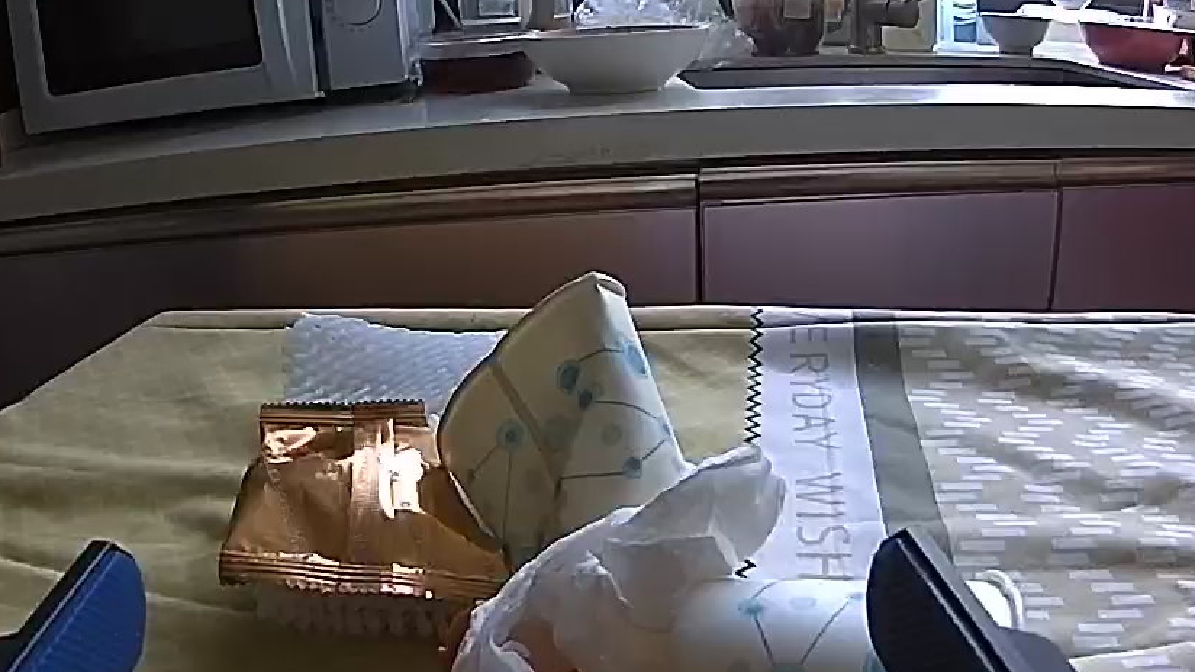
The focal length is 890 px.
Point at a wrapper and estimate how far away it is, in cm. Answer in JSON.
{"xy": [353, 530], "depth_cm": 26.2}
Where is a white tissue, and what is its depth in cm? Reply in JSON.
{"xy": [595, 603], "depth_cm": 18.8}
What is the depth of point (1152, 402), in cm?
32.4
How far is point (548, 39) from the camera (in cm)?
80.2
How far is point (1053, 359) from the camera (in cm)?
37.0
